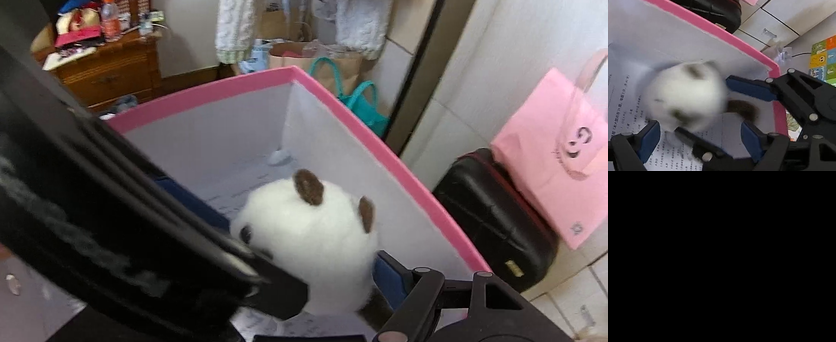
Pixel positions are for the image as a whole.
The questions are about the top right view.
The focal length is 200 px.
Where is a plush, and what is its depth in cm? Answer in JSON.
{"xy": [685, 95], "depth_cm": 18.2}
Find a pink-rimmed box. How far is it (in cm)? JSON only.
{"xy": [656, 33], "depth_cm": 19.8}
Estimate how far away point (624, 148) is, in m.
0.09
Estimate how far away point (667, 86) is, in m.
0.19
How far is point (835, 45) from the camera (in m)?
0.73
